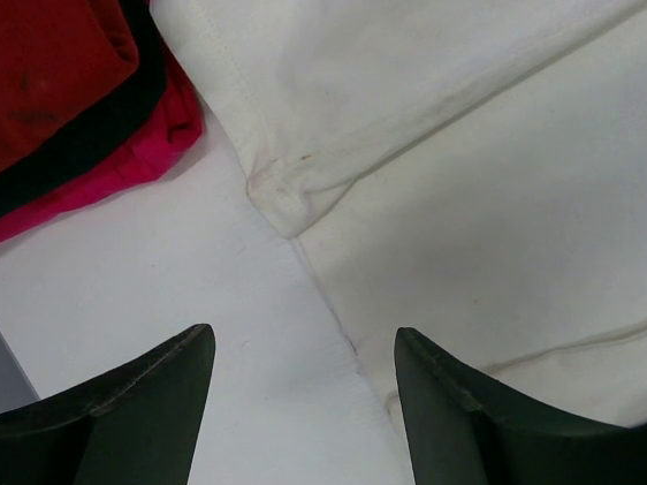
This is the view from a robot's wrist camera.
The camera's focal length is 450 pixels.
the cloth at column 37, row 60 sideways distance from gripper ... Left: 9.2 cm.
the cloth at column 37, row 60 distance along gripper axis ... 7.4 cm.
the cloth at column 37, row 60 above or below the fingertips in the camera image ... Above.
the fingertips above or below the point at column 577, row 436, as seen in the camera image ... Above.
